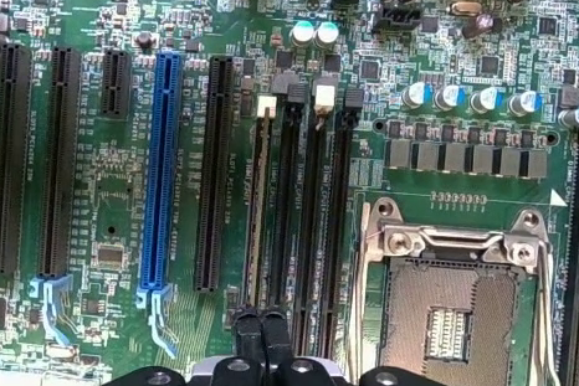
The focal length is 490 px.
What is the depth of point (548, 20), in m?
0.186
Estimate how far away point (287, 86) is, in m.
0.188
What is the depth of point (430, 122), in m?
0.189
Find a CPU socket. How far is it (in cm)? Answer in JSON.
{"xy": [450, 314], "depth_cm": 18.8}
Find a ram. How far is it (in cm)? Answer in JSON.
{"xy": [256, 211], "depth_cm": 19.0}
